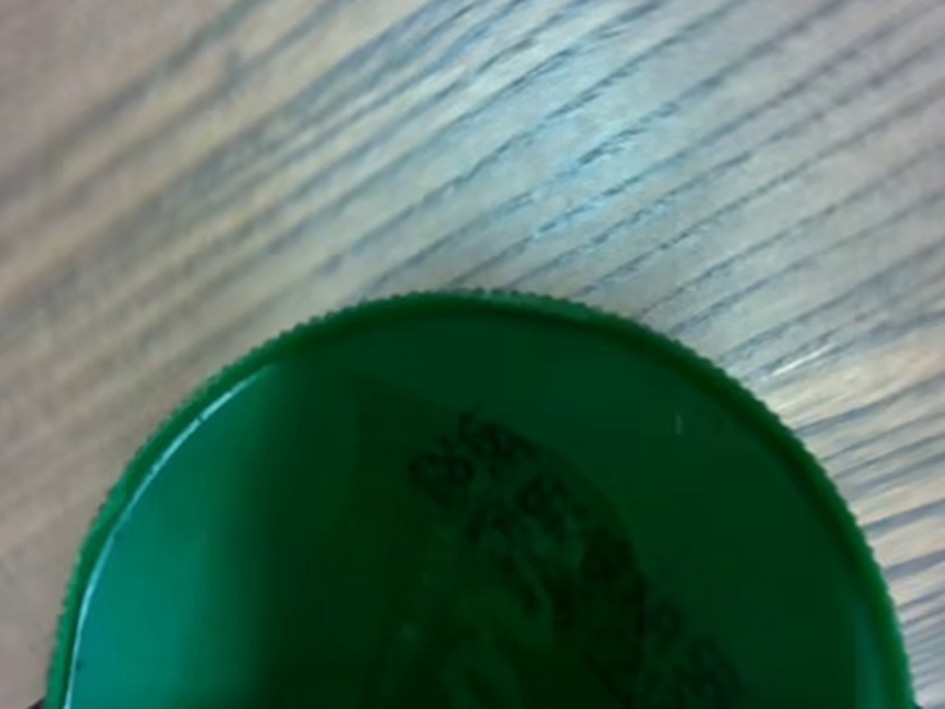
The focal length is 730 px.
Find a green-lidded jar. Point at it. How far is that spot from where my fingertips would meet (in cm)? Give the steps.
Where the fingertips would meet: pixel (487, 636), depth ≈ 9.5 cm
Green-lidded jar: pixel (478, 552), depth ≈ 5.9 cm
Forward = object depth − fingertip depth = 5.9 − 9.5 = -3.6 cm
Right of the fingertips ≈ -0.1 cm
Down from the fingertips ≈ -2.0 cm
Total distance = √(forward² + right² + down²) = √((-3.6)² + (-0.1)² + (-2.0)²) = 4.1 cm
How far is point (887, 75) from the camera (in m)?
0.138
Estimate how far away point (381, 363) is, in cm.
6.1
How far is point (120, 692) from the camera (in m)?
0.060
